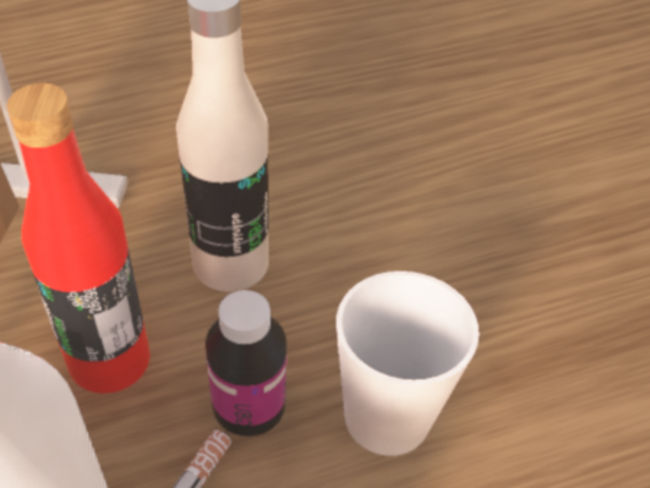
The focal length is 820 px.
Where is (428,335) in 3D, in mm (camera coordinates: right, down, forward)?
(65, 58, 529)

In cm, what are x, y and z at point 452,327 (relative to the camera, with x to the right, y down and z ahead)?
(7.6, 5.0, 50.7)

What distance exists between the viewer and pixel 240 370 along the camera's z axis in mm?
486

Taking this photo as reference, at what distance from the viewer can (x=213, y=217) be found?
1.851 feet

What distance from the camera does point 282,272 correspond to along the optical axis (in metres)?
0.640

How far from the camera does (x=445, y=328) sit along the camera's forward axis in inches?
20.24

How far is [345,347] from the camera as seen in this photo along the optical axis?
1.533ft

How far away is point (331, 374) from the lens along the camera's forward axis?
1.901 ft

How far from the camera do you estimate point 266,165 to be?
0.560m

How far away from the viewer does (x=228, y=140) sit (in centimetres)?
51.8
